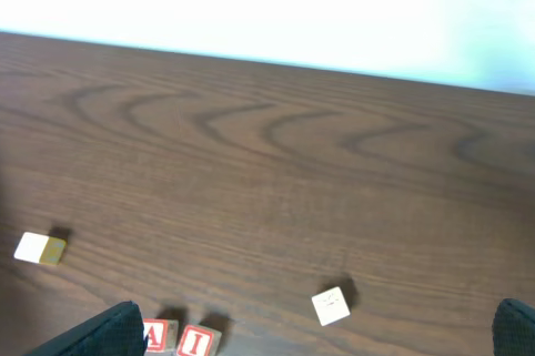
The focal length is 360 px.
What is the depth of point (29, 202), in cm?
45.4
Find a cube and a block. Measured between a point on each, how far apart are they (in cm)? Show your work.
Cube: pixel (159, 327), depth ≈ 36.7 cm
Block: pixel (330, 302), depth ≈ 36.6 cm
Offset in the image plane ≈ 17.7 cm
Depth offset = 36.7 - 36.6 = 0.1 cm
Total distance = √(offset in the image plane² + depth offset²) = √(17.7² + 0.1²) = 17.7 cm
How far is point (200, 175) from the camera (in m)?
0.453
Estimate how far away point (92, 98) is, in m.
0.502
